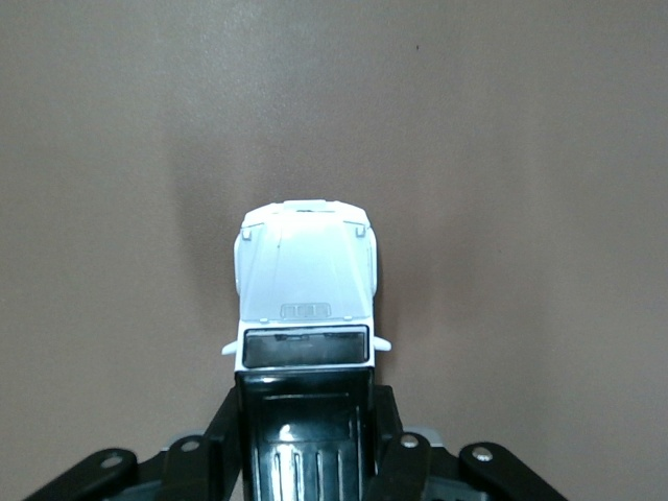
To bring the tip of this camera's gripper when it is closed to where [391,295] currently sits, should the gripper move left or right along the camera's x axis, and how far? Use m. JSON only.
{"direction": "right", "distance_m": 0.034}

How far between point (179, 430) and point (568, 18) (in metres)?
0.239

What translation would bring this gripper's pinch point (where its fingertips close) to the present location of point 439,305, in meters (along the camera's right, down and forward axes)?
(0.055, -0.040, 0.011)

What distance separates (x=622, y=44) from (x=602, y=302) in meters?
0.108

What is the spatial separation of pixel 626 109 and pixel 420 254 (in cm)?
10.5

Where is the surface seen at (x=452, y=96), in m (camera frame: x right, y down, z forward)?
(0.047, -0.065, 0.164)

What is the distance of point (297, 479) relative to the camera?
0.131m

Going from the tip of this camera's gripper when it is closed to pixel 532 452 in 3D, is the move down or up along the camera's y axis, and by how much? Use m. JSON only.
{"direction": "down", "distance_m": 0.029}

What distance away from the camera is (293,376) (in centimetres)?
13.2

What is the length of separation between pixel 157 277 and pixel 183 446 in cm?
7.8

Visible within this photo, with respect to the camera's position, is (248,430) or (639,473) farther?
(639,473)

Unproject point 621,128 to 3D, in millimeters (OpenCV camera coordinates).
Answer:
(119, -53, 168)

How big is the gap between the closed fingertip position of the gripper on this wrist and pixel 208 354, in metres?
0.051

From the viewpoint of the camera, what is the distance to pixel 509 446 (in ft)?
0.607

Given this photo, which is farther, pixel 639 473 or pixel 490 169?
pixel 639 473

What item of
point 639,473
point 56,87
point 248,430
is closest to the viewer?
point 248,430

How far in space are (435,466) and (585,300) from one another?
0.112 meters

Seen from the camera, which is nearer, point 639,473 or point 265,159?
point 265,159

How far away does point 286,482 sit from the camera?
13.1cm

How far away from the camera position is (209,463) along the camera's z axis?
0.107 meters

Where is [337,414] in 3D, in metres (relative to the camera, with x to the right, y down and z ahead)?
(0.000, 0.053, 0.133)

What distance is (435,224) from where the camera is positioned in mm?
171

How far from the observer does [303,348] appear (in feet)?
0.449

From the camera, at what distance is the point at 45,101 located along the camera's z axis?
0.525ft

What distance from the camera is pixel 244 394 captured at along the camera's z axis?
0.132 meters

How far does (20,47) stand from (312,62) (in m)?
0.114

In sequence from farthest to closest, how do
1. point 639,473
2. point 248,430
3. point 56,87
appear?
point 639,473, point 56,87, point 248,430
